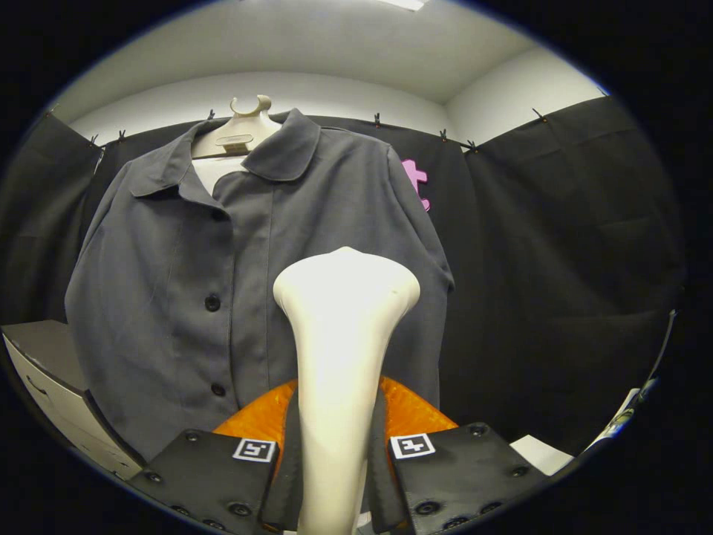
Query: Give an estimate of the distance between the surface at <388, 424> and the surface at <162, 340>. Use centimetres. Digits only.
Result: 22.4
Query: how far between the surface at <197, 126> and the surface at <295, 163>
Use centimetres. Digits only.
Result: 17.5
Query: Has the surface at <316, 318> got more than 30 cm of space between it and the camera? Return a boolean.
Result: False
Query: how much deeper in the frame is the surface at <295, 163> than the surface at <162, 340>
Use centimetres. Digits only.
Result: 6.2
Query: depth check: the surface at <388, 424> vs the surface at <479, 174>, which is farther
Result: surface at <479, 174>
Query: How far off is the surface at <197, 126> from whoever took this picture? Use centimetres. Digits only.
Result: 22.4
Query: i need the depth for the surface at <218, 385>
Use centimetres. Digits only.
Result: 17.5
